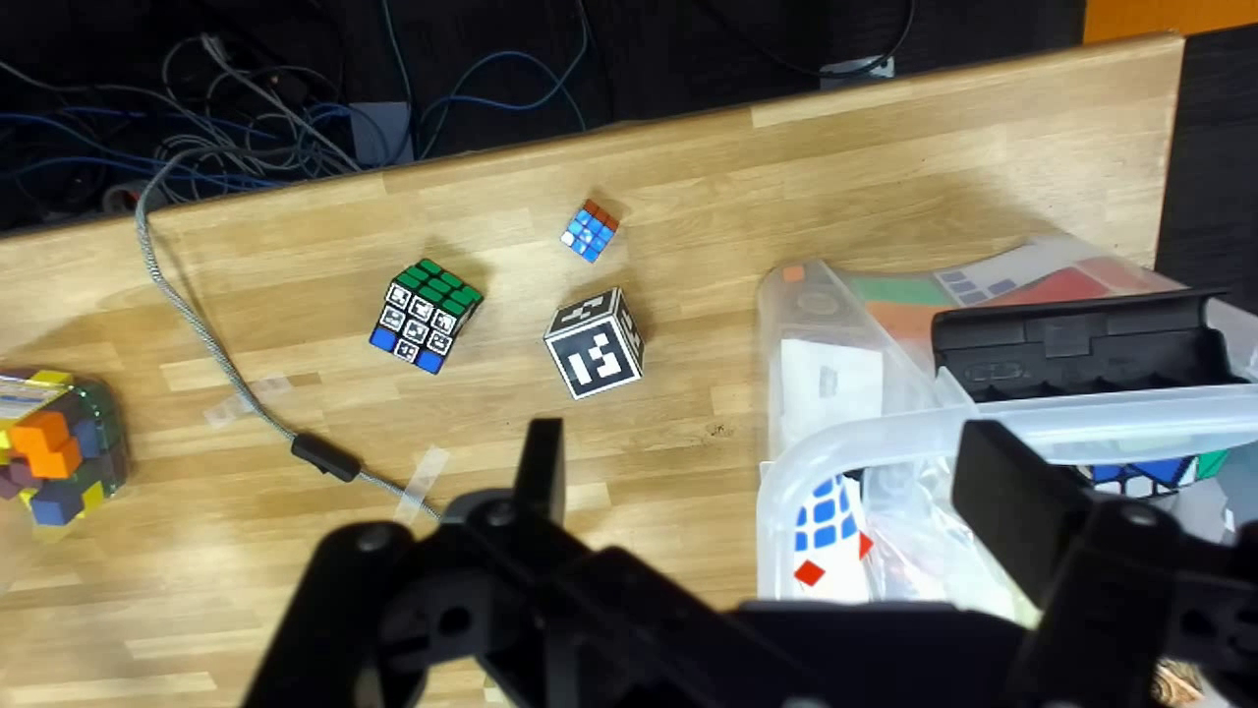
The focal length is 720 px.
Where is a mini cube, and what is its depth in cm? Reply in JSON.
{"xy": [590, 231], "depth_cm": 51.7}
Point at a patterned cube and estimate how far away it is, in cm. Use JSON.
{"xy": [426, 316], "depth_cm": 51.4}
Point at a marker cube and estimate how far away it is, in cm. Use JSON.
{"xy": [595, 344], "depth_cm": 51.7}
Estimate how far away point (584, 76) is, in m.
1.225
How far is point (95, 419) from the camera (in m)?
0.604
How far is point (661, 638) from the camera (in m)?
0.082
